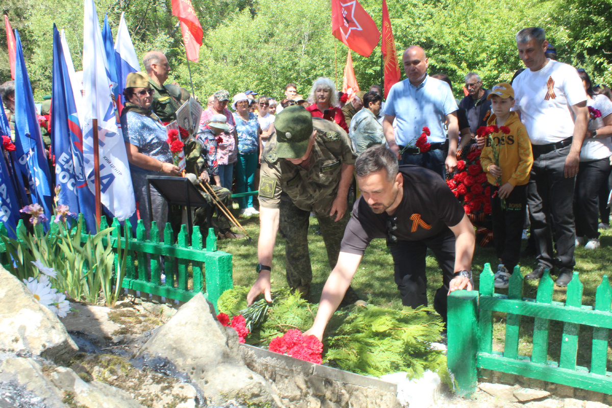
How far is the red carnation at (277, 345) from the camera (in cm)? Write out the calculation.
Opposite edges: (268, 348), (287, 348)
True size ≈ 9.2 cm
Apparent size = 287 − 268 = 19 px
Focal length ≈ 480 px
Depth = focal length × true size / apparent size = 480 × 9.2 / 19 = 232.4 cm
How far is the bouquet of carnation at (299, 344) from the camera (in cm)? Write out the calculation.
Opposite edges: (269, 343), (321, 358)
True size ≈ 26.6 cm
Apparent size = √((321 − 269)² + (358 − 343)²) = 54 px
Depth = focal length × true size / apparent size = 480 × 26.6 / 54 = 236.4 cm
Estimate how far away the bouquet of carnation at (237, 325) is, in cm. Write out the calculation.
Opposite edges: (217, 314), (245, 342)
True size ≈ 21.1 cm
Apparent size = √((245 − 217)² + (342 − 314)²) = 40 px
Depth = focal length × true size / apparent size = 480 × 21.1 / 40 = 253.2 cm
